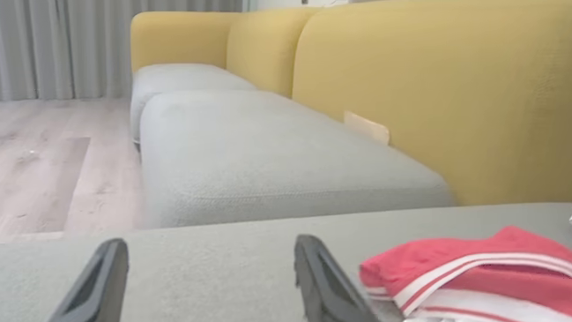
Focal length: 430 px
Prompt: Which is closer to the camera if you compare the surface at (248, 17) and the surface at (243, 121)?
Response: the surface at (243, 121)

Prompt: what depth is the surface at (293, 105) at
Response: about 1.48 m

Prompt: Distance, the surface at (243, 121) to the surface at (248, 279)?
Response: about 0.79 m

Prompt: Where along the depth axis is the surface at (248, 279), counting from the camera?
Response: about 0.39 m

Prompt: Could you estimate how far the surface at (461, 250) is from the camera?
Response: about 0.34 m

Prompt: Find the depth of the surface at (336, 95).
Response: about 1.46 m

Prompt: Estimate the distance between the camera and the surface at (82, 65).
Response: about 3.53 m

